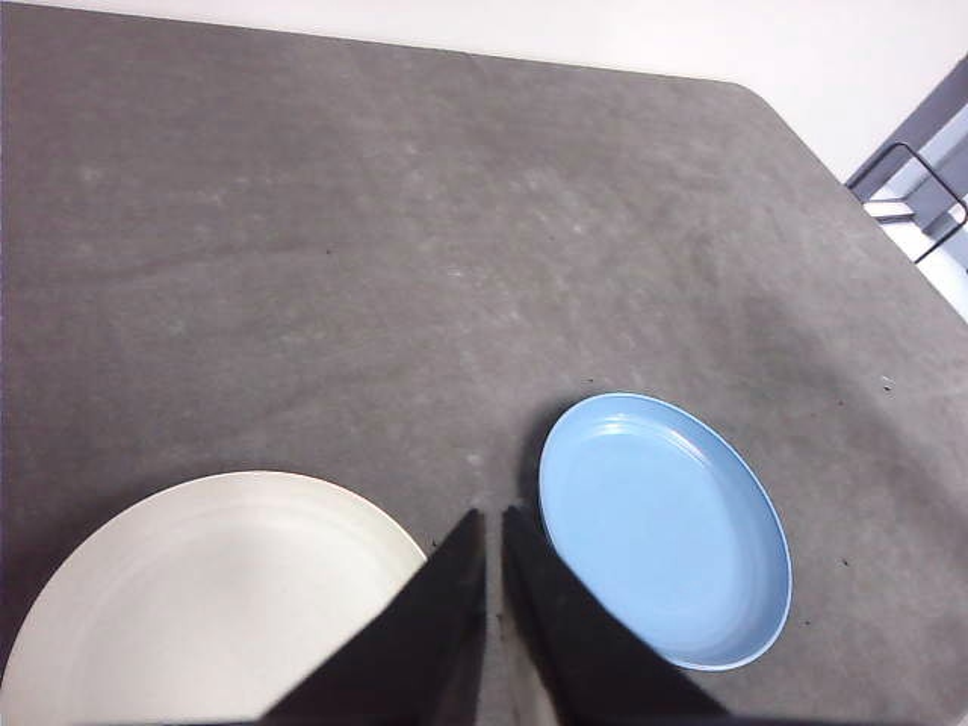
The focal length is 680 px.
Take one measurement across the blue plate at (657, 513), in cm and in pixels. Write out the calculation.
Real span ≈ 19.7 cm
Opposite edges: (559, 418), (776, 636)
Apparent span = √((776 − 559)² + (636 − 418)²) = 308 px
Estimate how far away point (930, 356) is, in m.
0.811
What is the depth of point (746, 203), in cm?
85.4
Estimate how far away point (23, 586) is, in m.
0.327
